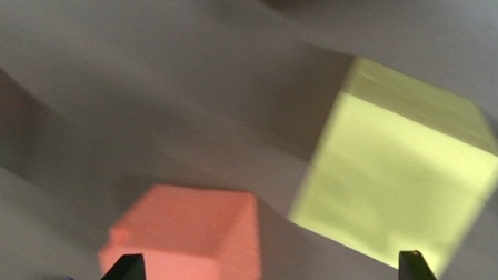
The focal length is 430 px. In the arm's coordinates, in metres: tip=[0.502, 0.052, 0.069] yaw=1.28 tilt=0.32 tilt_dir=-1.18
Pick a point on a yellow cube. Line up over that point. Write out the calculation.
Yellow cube: pixel (399, 178)
Where the gripper would land: (313, 168)
Gap right in the image ~ 0.045 m
Gap up in the image ~ 0.032 m (measured in the arm's xy plane; from this camera angle, the point appears below the landing spot)
Image right, in the arm's axes = (cos(yaw), sin(yaw)) = (cos(1.28), sin(1.28)) = (0.287, 0.958)
Image up, in the arm's axes = (-sin(yaw), cos(yaw)) = (-0.958, 0.287)
Move = gap right * image right + gap up * image up = 0.045 * (0.287, 0.958) + 0.032 * (-0.958, 0.287) = (-0.018, 0.052) m
Target = tip + move = (0.502, 0.052) + (-0.018, 0.052) = (0.484, 0.104) m
Length of the move = sqrt((-0.018)**2 + 0.052**2) = 0.055 m
Lined up already (within 0.02 m)? 0.055 >= 0.02, so no
